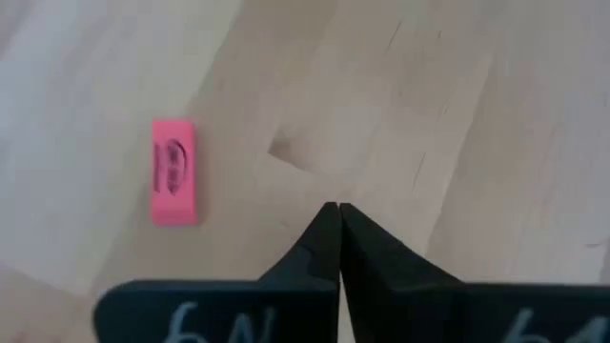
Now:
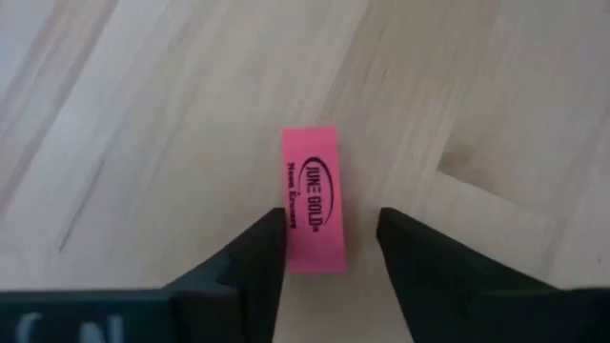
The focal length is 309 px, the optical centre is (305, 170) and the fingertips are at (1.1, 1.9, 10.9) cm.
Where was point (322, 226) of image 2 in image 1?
[178, 191]
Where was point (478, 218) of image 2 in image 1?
[293, 186]
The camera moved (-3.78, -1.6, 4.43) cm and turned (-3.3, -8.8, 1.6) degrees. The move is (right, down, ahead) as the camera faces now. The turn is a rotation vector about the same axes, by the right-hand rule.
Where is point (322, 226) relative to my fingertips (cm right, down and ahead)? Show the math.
Match in image 1: (178, 191)
Lens distortion: small
With the camera's turn undone = (178, 191) rotated by (3.3, 8.8, -1.6) degrees = (231, 175)
Parallax in x = 231 - 322 = -91 px
Pixels from centre = 231 - 305 = -74 px
Depth = (focal length * move right - pixels from centre * move ahead) / parallax = (309 * (-3.78) - (-74) * 4.43) / (-91) = (-1168.02 - (-327.82)) / (-91) = -840.2 / (-91) = 9.2 cm
Right of the camera = (x - centre x) * depth / focal length = (322 - 305) * 9.2 / 309 = 0.5 cm
Down from the camera = (y - centre y) * depth / focal length = (226 - 170) * 9.2 / 309 = 1.7 cm
From the fingertips = (right, down, depth) - fingertips = (0.5, 1.7, 9.2) - (1.1, 1.9, 10.9) = (-0.6, -0.2, -1.7) cm
Between the fingers? yes
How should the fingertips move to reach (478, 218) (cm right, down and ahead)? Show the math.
Match in image 1: (293, 186)
Lens distortion: small
With the camera's turn undone = (293, 186) rotated by (3.3, 8.8, -1.6) degrees = (341, 168)
Parallax in x = 341 - 478 = -137 px
Pixels from centre = 341 - 305 = 36 px
Depth = (focal length * move right - pixels from centre * move ahead) / parallax = (309 * (-3.78) - 36 * 4.43) / (-137) = (-1168.02 - 159.48) / (-137) = -1327.5 / (-137) = 9.7 cm
Right of the camera = (x - centre x) * depth / focal length = (478 - 305) * 9.7 / 309 = 5.4 cm
Down from the camera = (y - centre y) * depth / focal length = (218 - 170) * 9.7 / 309 = 1.5 cm
From the fingertips = (right, down, depth) - fingertips = (5.4, 1.5, 9.7) - (1.1, 1.9, 10.9) = (4.3, -0.4, -1.2) cm
Between the fingers? maybe
